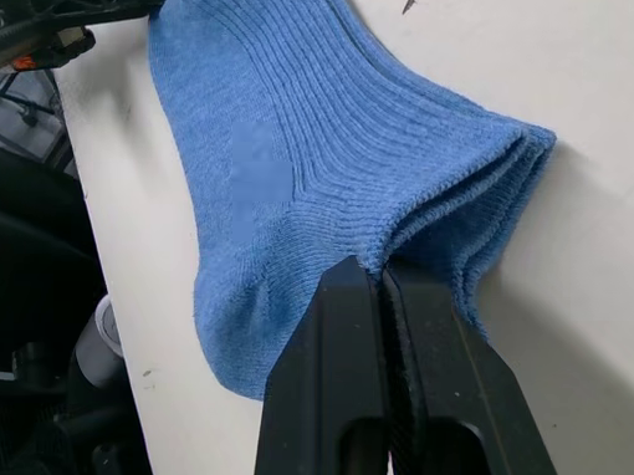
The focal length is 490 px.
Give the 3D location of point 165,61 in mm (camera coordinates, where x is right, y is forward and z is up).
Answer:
(-67, 214, 78)

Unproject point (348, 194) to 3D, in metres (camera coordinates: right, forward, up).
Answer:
(0.008, 0.117, 0.010)

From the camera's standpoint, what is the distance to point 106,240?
0.245 m

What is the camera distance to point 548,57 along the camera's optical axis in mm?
126

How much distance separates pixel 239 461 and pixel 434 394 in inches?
4.88

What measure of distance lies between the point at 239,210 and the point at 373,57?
6.5 cm

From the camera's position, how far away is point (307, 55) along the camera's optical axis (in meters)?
0.157

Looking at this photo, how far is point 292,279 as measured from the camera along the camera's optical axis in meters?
0.129

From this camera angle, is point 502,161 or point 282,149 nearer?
point 502,161

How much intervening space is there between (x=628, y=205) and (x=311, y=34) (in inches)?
4.23

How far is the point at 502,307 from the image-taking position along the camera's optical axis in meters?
0.117

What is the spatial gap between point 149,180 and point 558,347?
0.195 metres

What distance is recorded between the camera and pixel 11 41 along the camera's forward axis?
0.730 feet

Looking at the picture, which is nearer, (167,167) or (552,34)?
(552,34)

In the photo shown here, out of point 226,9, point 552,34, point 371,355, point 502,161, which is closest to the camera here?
point 371,355

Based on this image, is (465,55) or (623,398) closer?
(623,398)

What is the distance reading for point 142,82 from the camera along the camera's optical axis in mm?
268

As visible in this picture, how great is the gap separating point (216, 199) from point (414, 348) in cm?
12.2

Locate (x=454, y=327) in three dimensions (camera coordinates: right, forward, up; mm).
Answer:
(19, 69, -13)

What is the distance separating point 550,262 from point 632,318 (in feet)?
0.067

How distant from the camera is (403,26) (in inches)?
6.37

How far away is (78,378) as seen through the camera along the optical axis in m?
0.374

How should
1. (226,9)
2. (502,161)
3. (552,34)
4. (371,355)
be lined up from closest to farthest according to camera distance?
(371,355) < (502,161) < (552,34) < (226,9)
